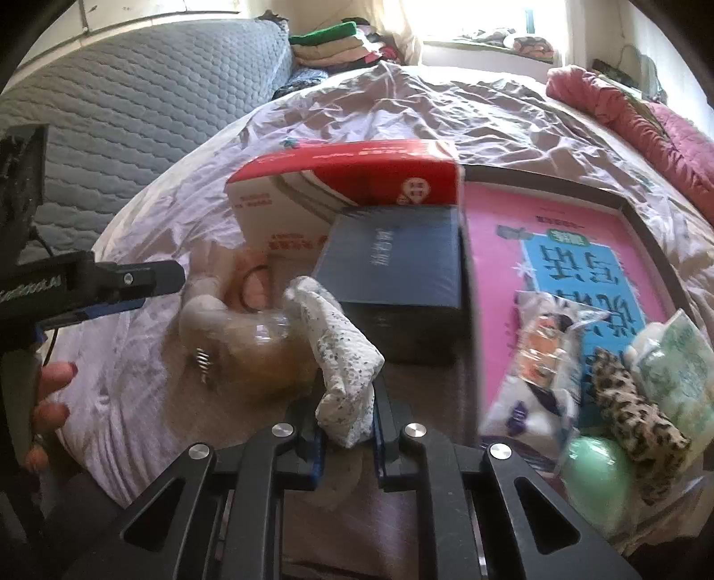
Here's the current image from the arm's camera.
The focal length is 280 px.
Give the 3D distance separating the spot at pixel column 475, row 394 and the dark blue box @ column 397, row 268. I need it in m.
about 0.084 metres

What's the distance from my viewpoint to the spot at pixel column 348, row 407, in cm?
about 8.3 centimetres

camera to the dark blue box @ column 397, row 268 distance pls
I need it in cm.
about 13.3 centimetres

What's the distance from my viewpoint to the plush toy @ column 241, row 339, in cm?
about 13.8 centimetres

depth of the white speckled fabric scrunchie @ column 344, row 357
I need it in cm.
about 9.3 centimetres

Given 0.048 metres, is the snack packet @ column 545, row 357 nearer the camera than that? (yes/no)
no

